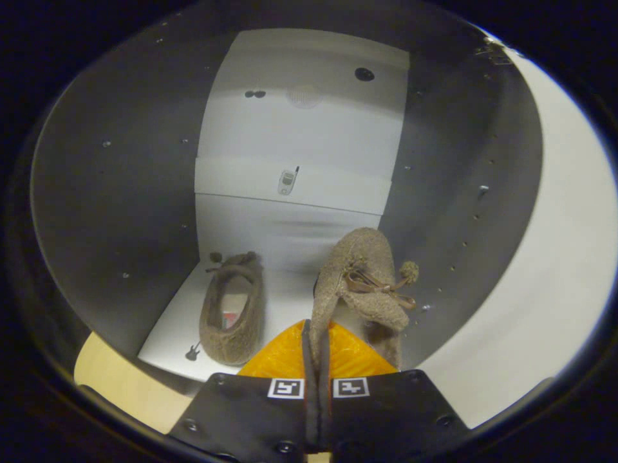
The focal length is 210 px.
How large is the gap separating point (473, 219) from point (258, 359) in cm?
20.5

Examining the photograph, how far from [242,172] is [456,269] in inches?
12.80

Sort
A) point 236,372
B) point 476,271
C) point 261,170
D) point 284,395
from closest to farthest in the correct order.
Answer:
point 284,395, point 476,271, point 236,372, point 261,170

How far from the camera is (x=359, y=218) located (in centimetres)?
35.4

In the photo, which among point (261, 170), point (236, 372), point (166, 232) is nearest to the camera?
point (236, 372)

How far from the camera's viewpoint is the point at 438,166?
0.205 meters

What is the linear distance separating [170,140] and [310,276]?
0.350 m

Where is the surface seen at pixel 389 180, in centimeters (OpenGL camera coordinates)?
(13.4, 10.0, -32.7)

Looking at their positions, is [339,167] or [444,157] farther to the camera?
[339,167]

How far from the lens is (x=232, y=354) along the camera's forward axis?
17.1 centimetres

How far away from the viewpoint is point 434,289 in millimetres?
189

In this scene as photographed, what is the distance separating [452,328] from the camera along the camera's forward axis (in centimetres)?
14.1

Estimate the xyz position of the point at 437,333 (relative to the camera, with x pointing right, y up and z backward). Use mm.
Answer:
(129, -117, -160)

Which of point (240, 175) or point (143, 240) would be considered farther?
point (240, 175)

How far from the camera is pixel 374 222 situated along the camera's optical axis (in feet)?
1.176

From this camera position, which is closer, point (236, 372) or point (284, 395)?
point (284, 395)

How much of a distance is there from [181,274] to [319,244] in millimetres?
252

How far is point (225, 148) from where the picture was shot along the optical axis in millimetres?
297

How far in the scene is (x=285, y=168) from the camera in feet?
1.034

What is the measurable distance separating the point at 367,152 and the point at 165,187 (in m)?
0.306

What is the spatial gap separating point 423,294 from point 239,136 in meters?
0.360

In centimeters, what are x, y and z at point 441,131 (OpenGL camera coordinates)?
(15.9, 14.4, -19.3)

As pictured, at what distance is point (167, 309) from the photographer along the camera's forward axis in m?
0.243
